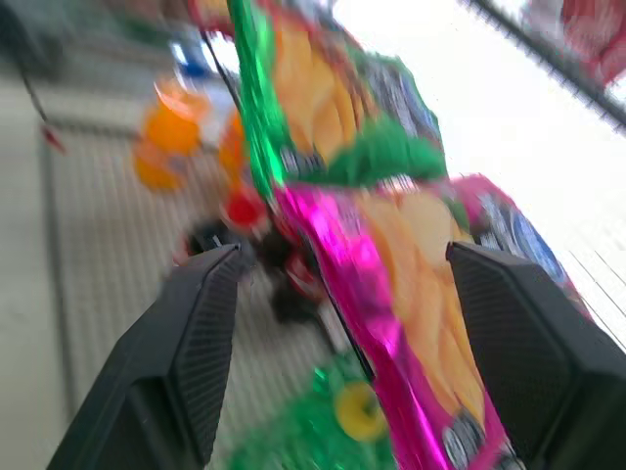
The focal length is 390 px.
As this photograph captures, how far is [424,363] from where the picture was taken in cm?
13.8

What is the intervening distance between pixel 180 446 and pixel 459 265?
7.4cm

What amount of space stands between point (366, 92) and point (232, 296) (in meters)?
0.184

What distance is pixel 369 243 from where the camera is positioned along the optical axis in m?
0.162

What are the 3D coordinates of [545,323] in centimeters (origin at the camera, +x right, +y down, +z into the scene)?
(4.0, 1.5, 6.4)

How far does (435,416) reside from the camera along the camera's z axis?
129 millimetres

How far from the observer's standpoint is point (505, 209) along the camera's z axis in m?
0.213

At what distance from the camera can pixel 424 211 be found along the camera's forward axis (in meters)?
0.185

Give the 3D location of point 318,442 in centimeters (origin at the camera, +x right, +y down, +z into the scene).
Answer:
(0.7, 13.1, 24.2)

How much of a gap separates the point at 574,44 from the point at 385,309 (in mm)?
226

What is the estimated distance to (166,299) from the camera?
71 millimetres

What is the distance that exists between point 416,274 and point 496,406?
3.31 inches

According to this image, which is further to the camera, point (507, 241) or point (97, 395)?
point (507, 241)

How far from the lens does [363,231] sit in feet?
0.541

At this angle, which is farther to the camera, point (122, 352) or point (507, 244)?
point (507, 244)

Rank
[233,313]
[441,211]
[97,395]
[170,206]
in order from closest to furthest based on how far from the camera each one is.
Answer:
[97,395]
[233,313]
[441,211]
[170,206]

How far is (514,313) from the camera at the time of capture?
72 millimetres

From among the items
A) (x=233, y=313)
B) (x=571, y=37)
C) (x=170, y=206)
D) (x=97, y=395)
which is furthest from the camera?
(x=170, y=206)

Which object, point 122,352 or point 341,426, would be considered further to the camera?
point 341,426

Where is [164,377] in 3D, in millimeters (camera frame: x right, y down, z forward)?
(-21, 21, 57)

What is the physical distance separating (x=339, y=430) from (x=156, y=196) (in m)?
0.353

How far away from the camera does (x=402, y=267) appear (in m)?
0.160
